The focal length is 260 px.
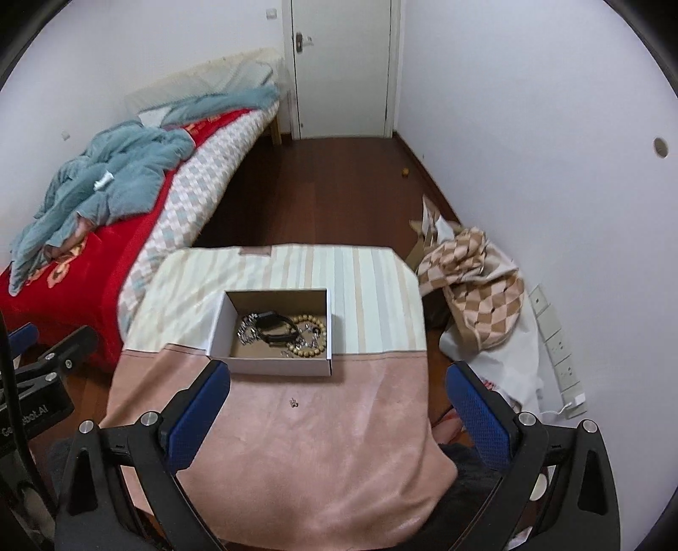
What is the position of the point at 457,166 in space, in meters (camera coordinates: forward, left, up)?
(1.142, -0.624, 0.628)

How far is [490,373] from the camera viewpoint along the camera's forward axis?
647 millimetres

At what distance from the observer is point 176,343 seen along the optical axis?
0.397 metres

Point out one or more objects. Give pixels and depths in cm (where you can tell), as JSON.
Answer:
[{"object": "white cardboard box", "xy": [276, 365], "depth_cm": 35.2}, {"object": "checkered bag", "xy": [479, 288], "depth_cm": 77.5}, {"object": "black band", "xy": [273, 326]}, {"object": "wooden bead bracelet", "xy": [309, 335]}, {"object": "silver chain", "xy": [247, 329]}]

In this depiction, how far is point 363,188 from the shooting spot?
154.8 centimetres

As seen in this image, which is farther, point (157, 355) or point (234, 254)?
point (234, 254)

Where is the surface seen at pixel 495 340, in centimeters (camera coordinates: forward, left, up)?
(66.3, -47.1, -15.8)

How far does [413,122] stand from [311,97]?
0.908 metres

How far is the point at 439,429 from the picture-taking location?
597 mm

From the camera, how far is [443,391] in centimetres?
77.8

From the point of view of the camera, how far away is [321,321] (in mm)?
447

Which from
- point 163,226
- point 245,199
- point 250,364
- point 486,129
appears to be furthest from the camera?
point 245,199

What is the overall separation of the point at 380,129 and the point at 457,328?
6.808 ft

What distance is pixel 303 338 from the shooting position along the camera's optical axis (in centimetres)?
42.8

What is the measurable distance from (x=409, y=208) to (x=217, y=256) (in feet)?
3.856

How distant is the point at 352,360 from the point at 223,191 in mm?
760

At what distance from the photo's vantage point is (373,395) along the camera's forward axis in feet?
1.215

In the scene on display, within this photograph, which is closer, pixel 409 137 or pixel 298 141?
pixel 409 137
